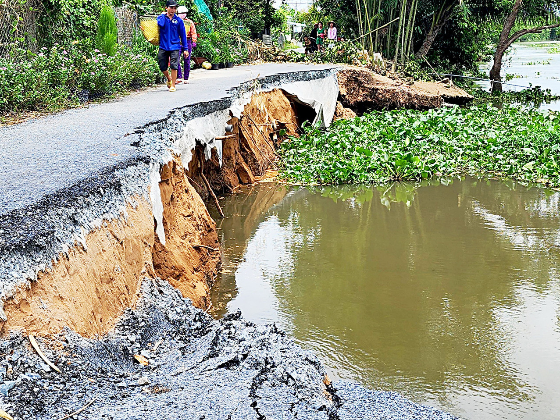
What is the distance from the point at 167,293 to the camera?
471 centimetres

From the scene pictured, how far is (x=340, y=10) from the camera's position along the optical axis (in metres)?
21.1

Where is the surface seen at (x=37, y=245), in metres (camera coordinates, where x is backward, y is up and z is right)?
(-3.69, -0.21, -1.42)

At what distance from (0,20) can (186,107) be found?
3.00 m

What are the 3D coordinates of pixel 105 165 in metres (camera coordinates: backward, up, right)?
(-5.26, 0.38, -1.47)

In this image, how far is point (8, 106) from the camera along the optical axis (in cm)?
828

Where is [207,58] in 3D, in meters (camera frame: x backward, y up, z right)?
(-15.94, 3.89, -1.86)

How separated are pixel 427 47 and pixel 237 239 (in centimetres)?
1552

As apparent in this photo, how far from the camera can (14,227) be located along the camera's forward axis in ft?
12.1

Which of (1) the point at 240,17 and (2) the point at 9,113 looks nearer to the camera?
(2) the point at 9,113

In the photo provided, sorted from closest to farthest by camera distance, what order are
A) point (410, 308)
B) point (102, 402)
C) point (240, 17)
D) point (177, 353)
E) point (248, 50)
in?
point (102, 402)
point (177, 353)
point (410, 308)
point (248, 50)
point (240, 17)

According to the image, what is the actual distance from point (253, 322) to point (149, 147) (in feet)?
7.18

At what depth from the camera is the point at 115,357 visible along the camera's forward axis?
3.62m

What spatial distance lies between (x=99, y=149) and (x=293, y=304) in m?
2.32

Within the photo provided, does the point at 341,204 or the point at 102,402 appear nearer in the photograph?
the point at 102,402

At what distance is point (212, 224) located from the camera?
278 inches

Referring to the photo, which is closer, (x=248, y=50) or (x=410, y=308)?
(x=410, y=308)

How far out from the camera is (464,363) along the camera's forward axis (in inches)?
178

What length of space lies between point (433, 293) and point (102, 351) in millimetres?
3215

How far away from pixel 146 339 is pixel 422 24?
20.0 meters

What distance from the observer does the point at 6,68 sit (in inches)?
323

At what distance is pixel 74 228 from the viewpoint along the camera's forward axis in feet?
13.6

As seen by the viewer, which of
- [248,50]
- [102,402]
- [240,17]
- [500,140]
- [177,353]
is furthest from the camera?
[240,17]
